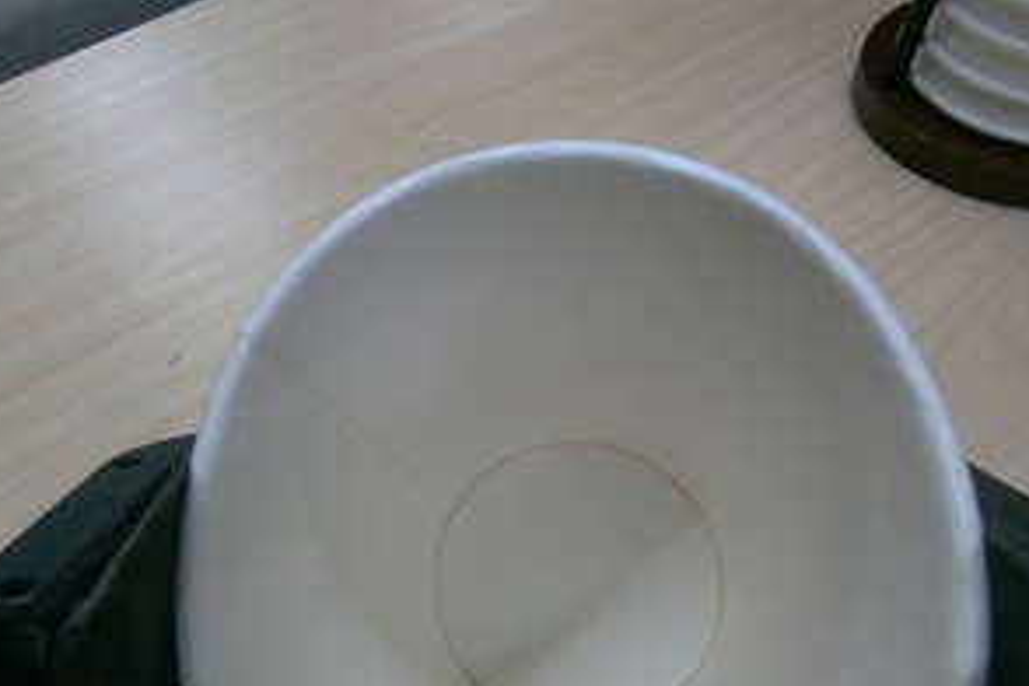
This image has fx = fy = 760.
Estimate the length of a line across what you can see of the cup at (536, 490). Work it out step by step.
Actual size ~ 7.6 cm
Endpoints: (190, 490), (967, 490)
Apparent size = 967 - 190 = 777 px
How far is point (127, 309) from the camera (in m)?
0.246
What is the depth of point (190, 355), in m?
0.231
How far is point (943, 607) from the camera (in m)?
0.069
